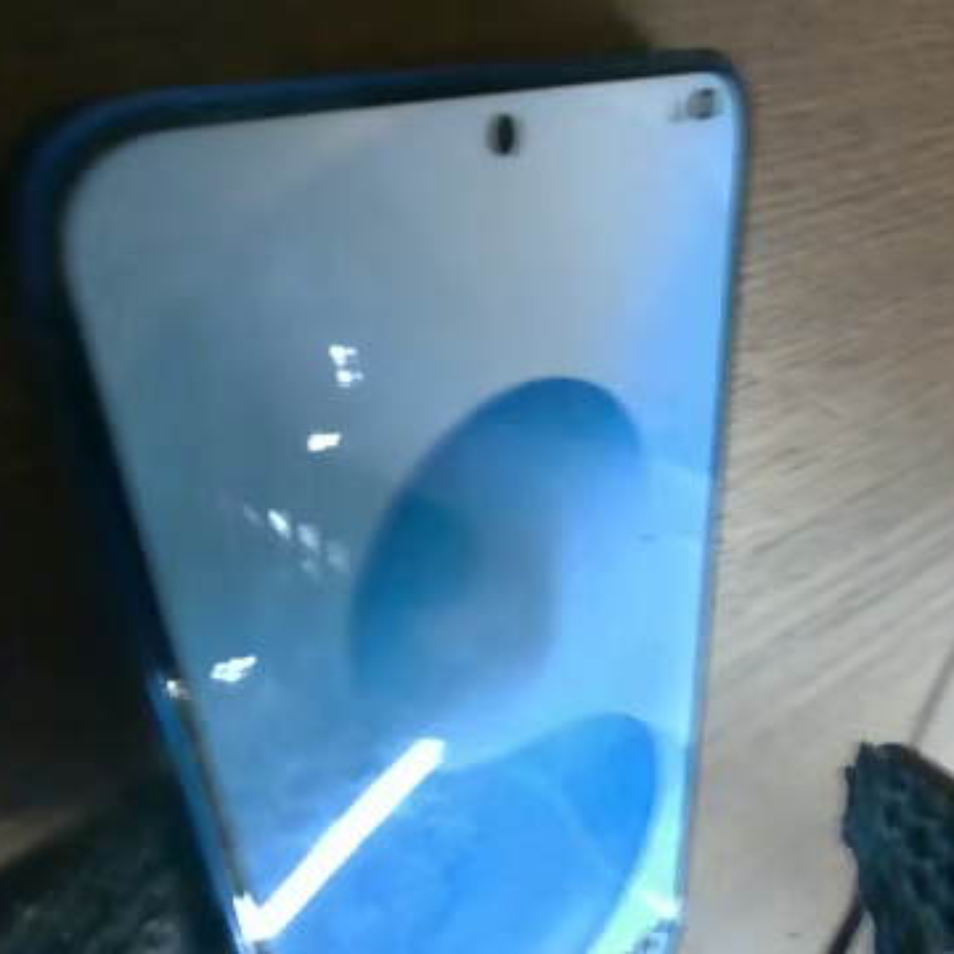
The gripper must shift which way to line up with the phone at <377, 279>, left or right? My answer: left.
